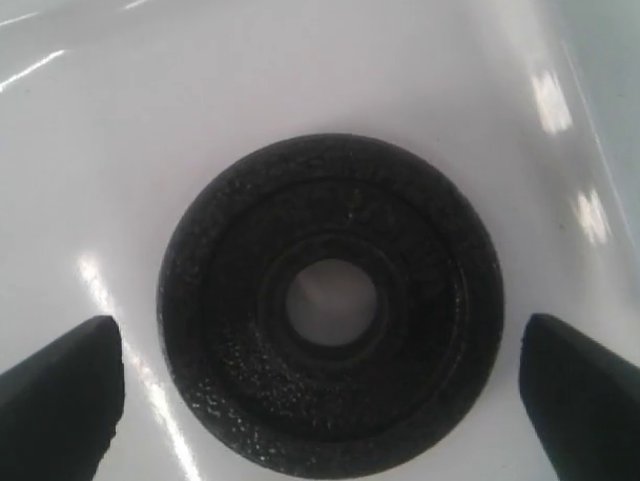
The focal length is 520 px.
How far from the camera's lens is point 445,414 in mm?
146

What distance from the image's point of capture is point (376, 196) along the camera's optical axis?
143 mm

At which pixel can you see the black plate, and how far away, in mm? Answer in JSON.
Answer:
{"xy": [331, 305], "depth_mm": 151}

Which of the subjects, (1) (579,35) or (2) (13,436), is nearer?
(2) (13,436)

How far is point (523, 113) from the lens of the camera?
0.16m

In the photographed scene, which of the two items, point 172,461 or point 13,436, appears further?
point 172,461

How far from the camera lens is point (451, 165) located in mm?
160

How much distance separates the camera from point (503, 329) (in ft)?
0.49

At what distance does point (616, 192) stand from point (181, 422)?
0.15 meters

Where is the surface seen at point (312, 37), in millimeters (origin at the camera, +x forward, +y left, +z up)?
(158, 2, 63)

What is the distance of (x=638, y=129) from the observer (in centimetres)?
16.2

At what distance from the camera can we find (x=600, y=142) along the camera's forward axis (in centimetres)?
16.1

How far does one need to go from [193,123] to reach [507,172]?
0.322 feet

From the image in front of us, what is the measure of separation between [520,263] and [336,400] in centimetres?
7.0

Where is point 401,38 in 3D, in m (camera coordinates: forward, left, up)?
(0.158, -0.025, 0.063)

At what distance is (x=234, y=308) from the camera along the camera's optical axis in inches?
5.66

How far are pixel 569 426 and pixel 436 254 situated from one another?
55 mm

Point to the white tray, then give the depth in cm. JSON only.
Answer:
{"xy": [192, 111], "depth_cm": 15.9}
